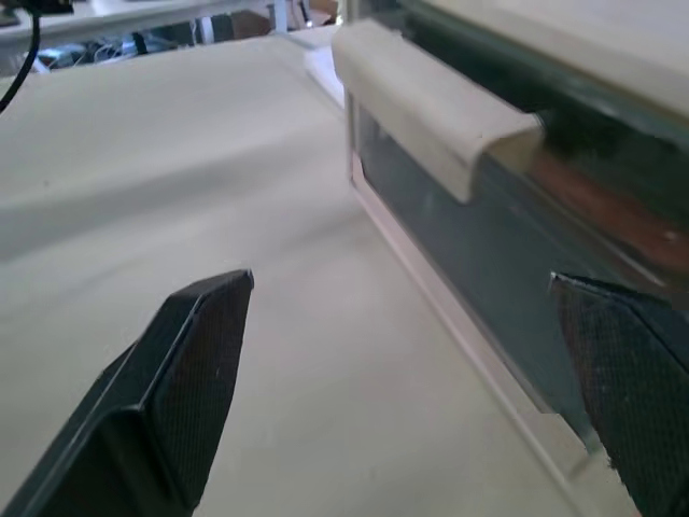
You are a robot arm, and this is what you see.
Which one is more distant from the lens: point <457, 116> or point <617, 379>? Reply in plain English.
Point <457, 116>, by depth.
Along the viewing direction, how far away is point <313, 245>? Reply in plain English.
Close to 347 mm.
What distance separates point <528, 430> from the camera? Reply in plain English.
Around 226 mm.
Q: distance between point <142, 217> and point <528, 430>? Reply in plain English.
Close to 344 mm.
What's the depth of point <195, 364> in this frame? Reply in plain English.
Its depth is about 69 mm.
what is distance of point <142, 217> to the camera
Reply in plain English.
Roughly 381 mm from the viewpoint.
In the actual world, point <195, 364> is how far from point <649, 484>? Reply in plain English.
Just about 74 mm.
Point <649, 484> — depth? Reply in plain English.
Roughly 66 mm from the viewpoint.
